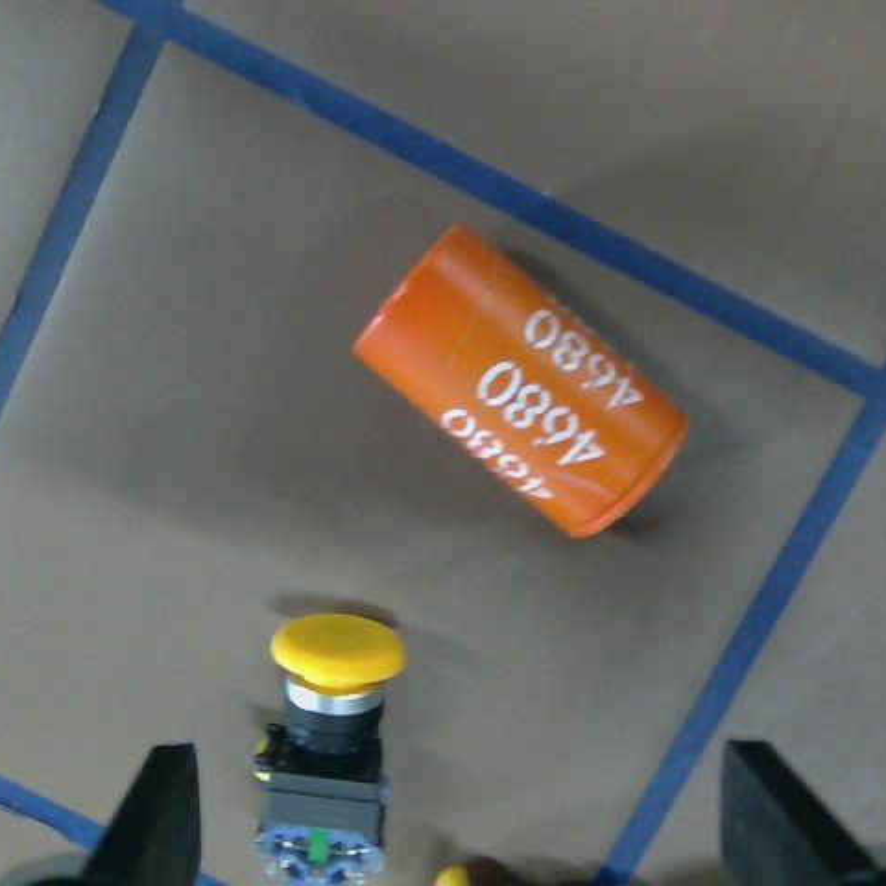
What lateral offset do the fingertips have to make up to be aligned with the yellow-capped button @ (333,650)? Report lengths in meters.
0.030 m left
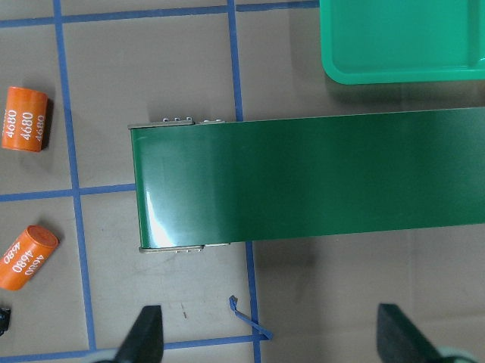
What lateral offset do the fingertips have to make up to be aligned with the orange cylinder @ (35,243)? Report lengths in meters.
0.286 m left
